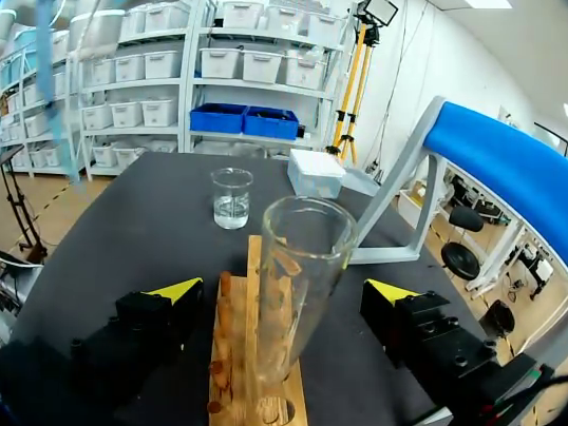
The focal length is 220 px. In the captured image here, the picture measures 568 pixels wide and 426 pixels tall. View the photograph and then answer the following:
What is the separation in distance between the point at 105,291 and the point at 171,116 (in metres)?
1.806

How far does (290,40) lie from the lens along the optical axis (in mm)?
1317

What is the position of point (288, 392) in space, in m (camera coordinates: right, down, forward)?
(0.003, 0.111, 0.104)

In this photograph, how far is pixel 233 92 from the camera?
190.4 centimetres

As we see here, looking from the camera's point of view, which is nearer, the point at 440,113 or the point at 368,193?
the point at 440,113

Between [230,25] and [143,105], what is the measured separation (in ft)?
3.116

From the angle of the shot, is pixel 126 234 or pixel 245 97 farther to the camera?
pixel 245 97

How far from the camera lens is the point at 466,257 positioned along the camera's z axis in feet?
3.365

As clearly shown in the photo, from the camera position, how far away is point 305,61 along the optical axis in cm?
130.7

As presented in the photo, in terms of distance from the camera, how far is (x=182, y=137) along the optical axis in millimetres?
1617

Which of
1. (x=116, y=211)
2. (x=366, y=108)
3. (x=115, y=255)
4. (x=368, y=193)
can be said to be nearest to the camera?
(x=115, y=255)

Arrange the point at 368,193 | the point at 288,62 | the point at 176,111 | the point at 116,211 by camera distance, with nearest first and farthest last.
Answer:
the point at 116,211 < the point at 368,193 < the point at 288,62 < the point at 176,111

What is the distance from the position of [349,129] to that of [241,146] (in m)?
1.020

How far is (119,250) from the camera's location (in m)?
0.267

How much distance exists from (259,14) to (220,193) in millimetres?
1635

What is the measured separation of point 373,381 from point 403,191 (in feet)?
7.280

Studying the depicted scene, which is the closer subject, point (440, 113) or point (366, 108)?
point (440, 113)

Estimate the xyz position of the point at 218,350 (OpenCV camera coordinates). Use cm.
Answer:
(-5.5, 11.6, 15.5)

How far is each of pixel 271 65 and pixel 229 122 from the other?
0.526 m

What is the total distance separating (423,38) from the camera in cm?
161.3

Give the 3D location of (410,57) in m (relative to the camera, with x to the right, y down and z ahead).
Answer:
(1.449, -1.766, 1.775)

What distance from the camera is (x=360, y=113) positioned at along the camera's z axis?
2136 mm

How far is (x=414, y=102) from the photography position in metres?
2.100
